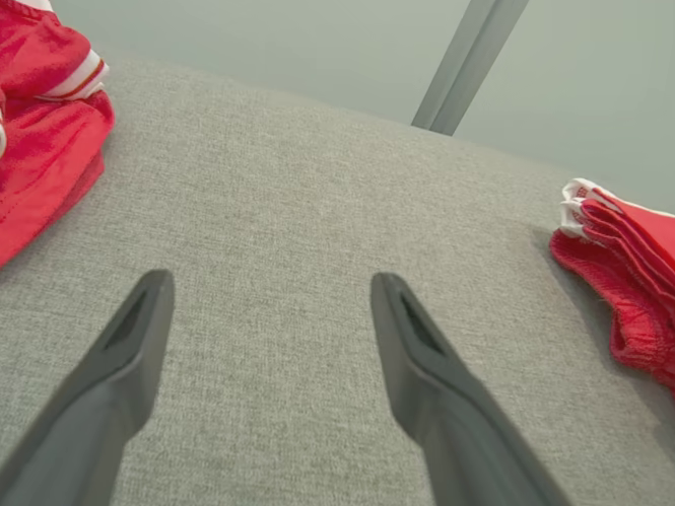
Measured from the camera, is the spot at (628, 52) farther than the spot at (580, 359)? (Y/N)
Y.

Measured from the camera, is the spot at (640, 263) farther than the spot at (94, 490)? (Y/N)
Y.

Measured from the camera, is the spot at (216, 400) farther than the spot at (603, 279)? (Y/N)
N.

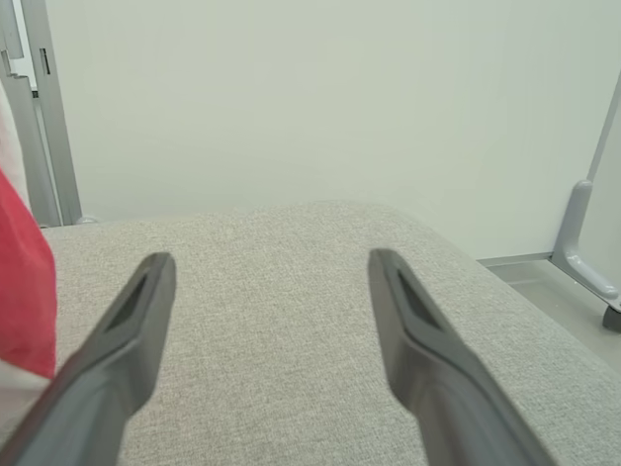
Measured from the camera, is the spot at (256, 235) farther than the spot at (298, 126)? (Y/N)
N.

Measured from the camera, is the spot at (379, 396) farther than the spot at (476, 39)? (Y/N)
N.

Measured from the camera, is the spot at (501, 23) farther than the spot at (204, 27)? (Y/N)
Y.

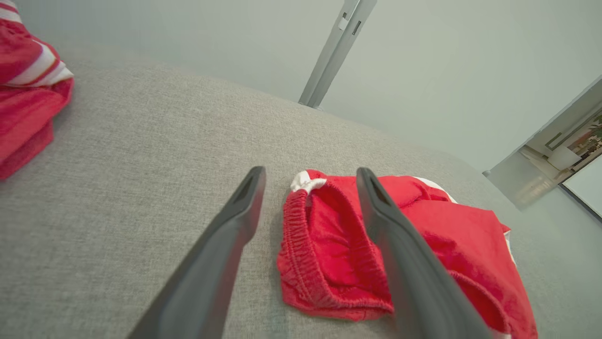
Measured from the camera, is the spot at (286, 30) farther than the spot at (559, 157)? (Y/N)
N.

Measured from the camera, is the spot at (163, 206) farther than the spot at (225, 116)? (Y/N)
N.

Measured from the camera, is the spot at (324, 86) farther than the spot at (190, 150)? (Y/N)
Y.

